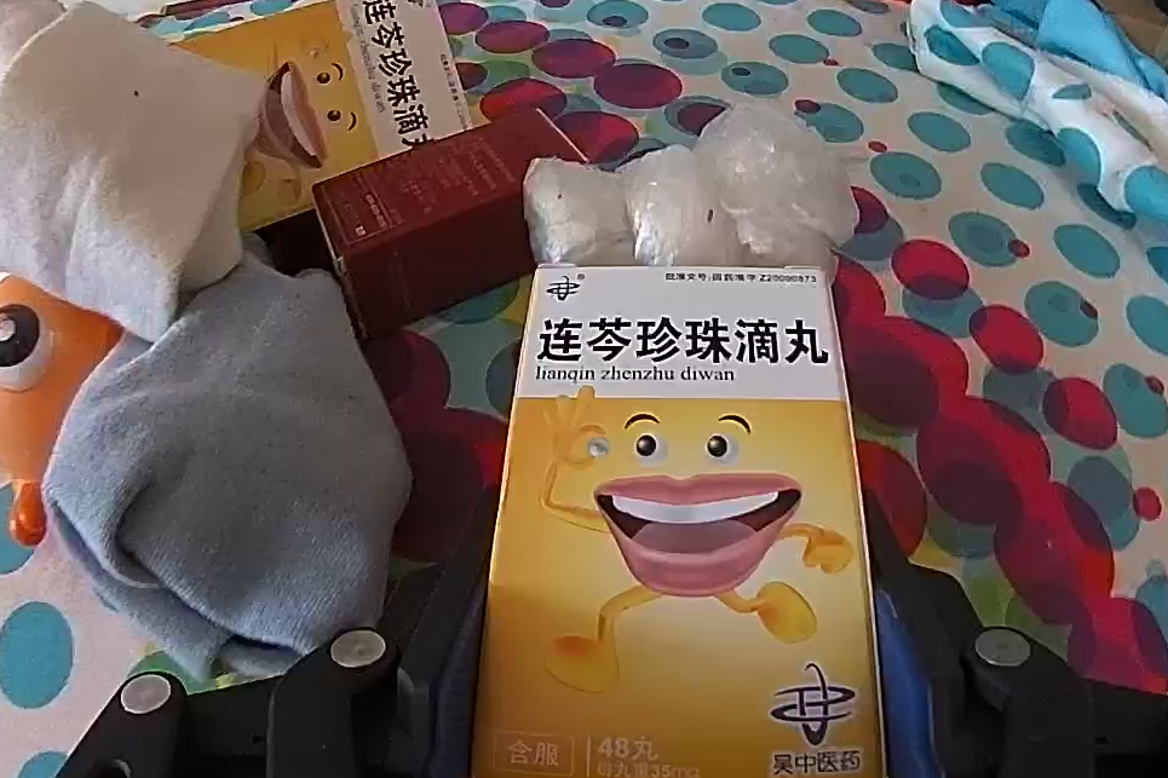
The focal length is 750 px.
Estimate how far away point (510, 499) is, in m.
0.099
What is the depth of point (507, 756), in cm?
7.7
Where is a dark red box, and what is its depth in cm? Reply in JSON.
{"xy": [421, 229], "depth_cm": 15.1}
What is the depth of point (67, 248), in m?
0.095
